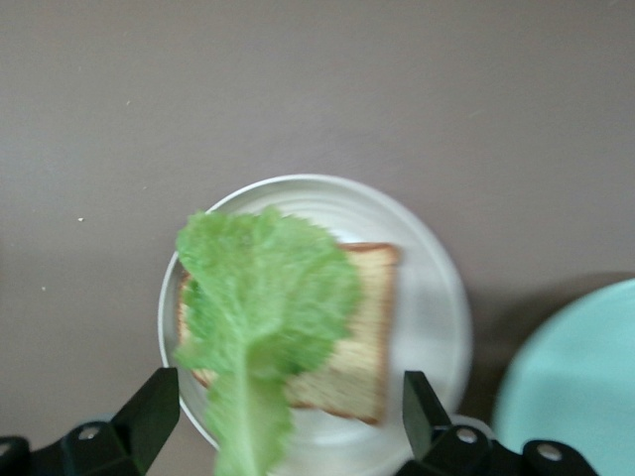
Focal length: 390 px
Operator: How far is the beige plate at (431, 342) from the end effector fingertips? I need it in centimetres. Number only.
Robot: 11.2
Operator: How far am I from the mint green plate at (568, 391), measured at the fingertips? I need it in centimetres. Number only.
Robot: 17.9
